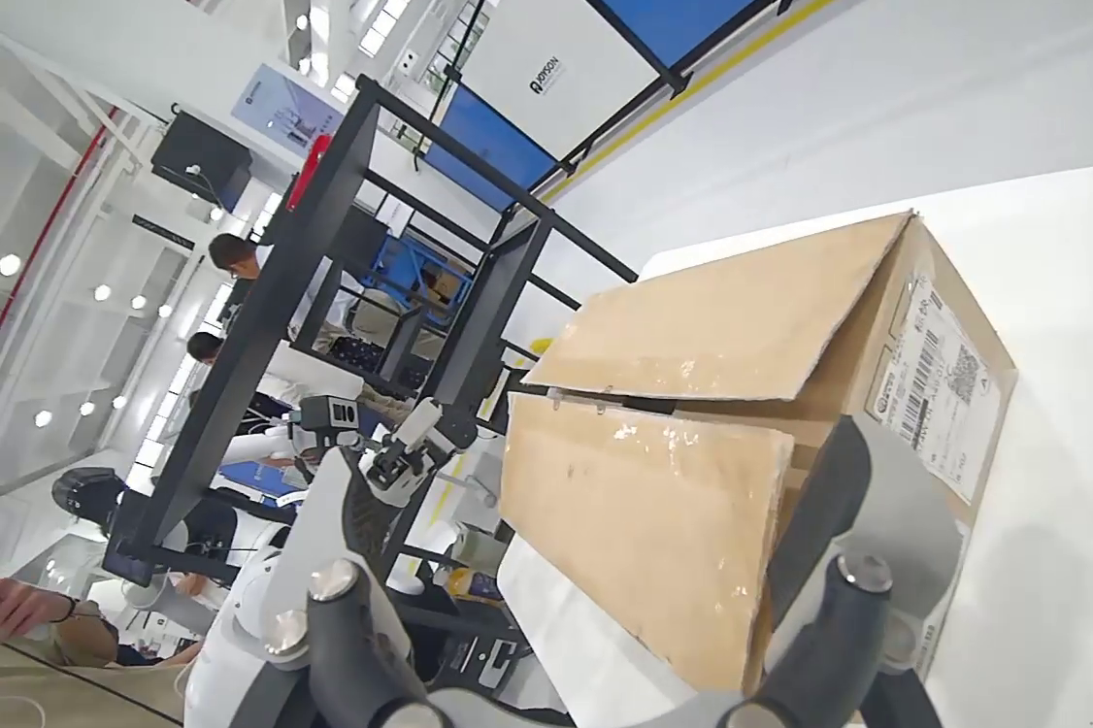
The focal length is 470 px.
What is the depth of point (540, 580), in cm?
63.7
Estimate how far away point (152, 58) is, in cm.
226.9
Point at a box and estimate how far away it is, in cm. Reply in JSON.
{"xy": [662, 512], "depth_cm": 24.7}
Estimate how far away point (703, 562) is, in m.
0.21
